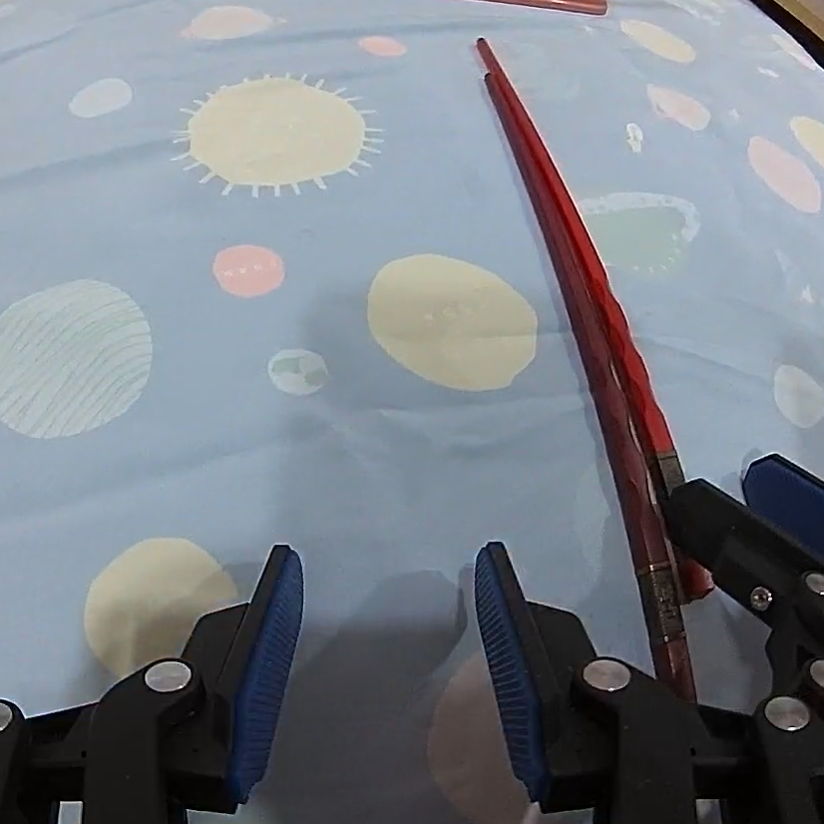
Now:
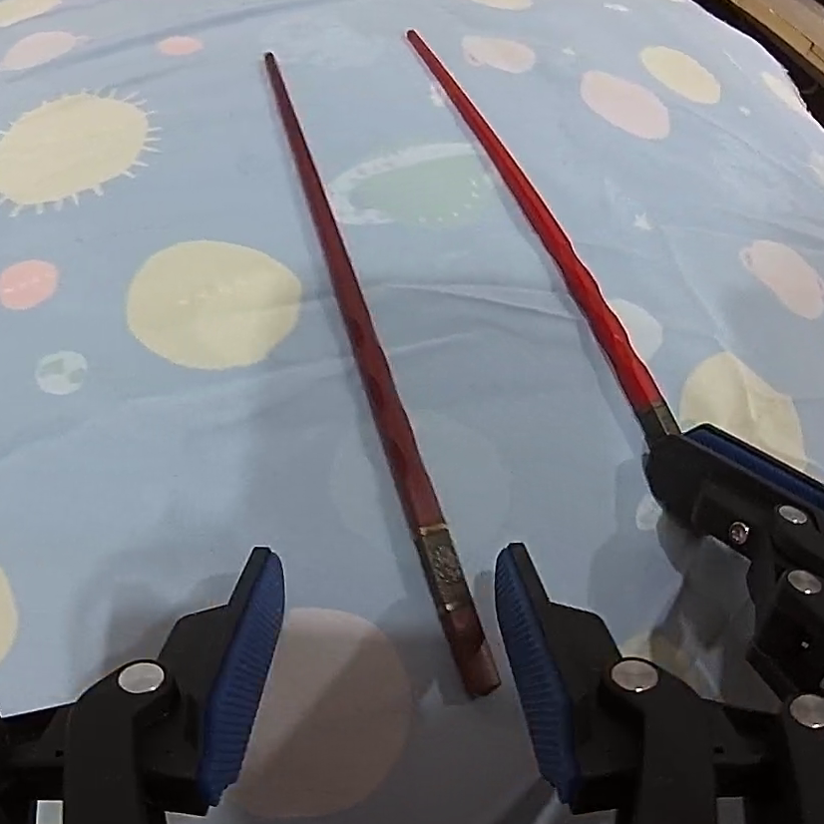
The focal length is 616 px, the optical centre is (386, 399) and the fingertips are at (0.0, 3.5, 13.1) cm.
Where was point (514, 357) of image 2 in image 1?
[716, 411]
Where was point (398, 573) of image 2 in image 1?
[621, 605]
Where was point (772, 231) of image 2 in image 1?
out of view
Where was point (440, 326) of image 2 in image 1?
[659, 374]
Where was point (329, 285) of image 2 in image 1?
[570, 320]
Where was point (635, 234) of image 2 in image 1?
[803, 306]
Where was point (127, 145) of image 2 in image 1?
[345, 141]
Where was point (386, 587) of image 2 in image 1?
[607, 615]
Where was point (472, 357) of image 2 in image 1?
[684, 407]
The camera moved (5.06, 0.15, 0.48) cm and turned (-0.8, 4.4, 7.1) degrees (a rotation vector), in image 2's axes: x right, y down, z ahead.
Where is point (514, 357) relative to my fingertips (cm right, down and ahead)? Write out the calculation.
Same point in image 1: (716, 411)
Lens distortion: too large to triangulate
Depth by eye ≈ 16.9 cm
Right of the camera = (x - centre x) · depth / focal length = (514 - 386) · 16.9 / 616 = 3.5 cm
Down from the camera = (y - centre y) · depth / focal length = (357 - 399) · 16.9 / 616 = -1.2 cm
Offset = (right, down, depth) - fingertips = (3.5, -1.2, 16.9) - (0.0, 3.5, 13.1) = (3.5, -4.7, 3.8) cm
Between the fingers? no
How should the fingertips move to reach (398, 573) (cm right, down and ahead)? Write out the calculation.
Same point in image 1: (621, 605)
Lens distortion: too large to triangulate
Depth by eye ≈ 13.5 cm
Right of the camera = (x - centre x) · depth / focal length = (398 - 386) · 13.5 / 616 = 0.3 cm
Down from the camera = (y - centre y) · depth / focal length = (573 - 399) · 13.5 / 616 = 3.8 cm
Offset = (right, down, depth) - fingertips = (0.3, 3.8, 13.5) - (0.0, 3.5, 13.1) = (0.3, 0.3, 0.4) cm
Between the fingers? yes
